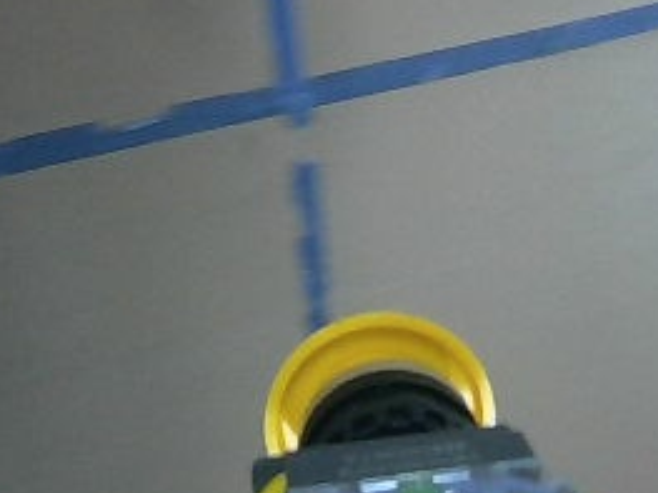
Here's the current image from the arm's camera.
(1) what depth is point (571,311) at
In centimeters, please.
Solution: about 45 cm
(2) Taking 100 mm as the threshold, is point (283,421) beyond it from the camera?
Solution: yes
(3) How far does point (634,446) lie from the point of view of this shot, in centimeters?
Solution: about 47 cm
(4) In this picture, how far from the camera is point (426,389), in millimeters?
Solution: about 181 mm
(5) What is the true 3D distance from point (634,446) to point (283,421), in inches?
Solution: about 12 in
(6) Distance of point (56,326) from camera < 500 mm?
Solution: yes
